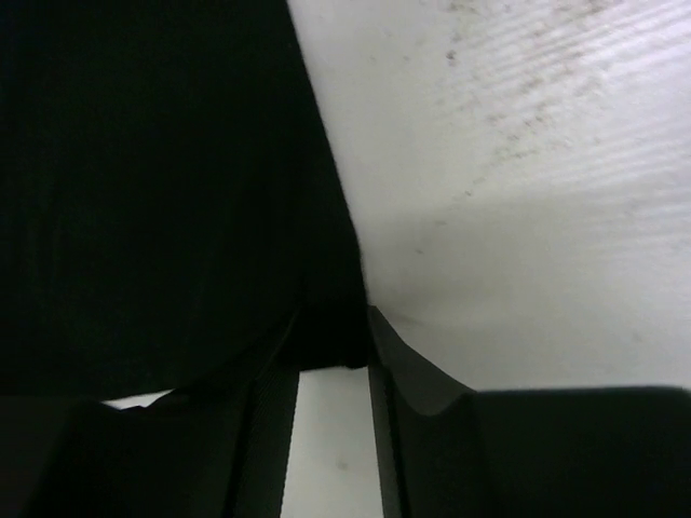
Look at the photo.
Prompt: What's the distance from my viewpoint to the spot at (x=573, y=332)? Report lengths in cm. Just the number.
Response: 13

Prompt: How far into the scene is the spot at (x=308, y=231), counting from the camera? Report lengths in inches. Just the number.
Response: 6

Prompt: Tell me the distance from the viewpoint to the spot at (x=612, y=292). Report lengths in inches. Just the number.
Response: 5

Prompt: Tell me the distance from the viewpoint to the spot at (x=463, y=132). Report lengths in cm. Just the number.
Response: 13

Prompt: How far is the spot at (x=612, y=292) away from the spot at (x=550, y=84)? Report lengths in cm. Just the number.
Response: 6

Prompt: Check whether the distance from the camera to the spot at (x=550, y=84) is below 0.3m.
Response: Yep

